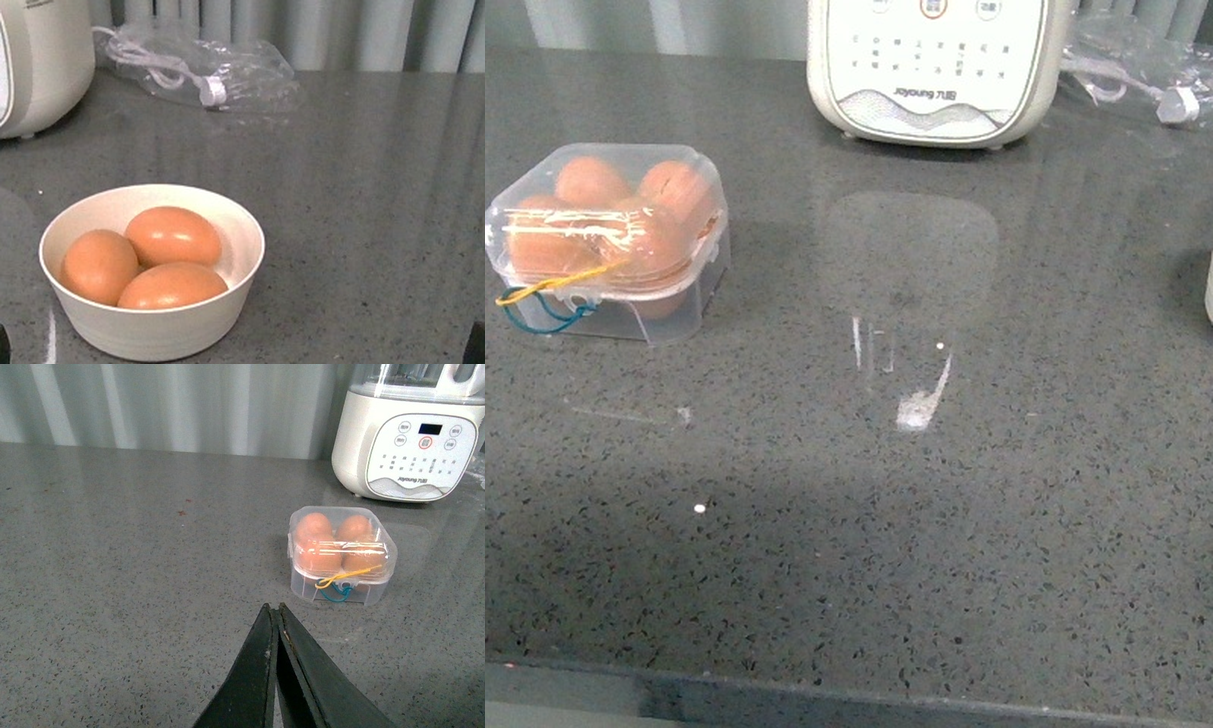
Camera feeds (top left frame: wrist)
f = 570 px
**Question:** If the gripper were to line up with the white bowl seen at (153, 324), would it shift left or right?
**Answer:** From what I can see, left.

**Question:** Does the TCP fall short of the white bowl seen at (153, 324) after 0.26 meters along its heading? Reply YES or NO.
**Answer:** NO

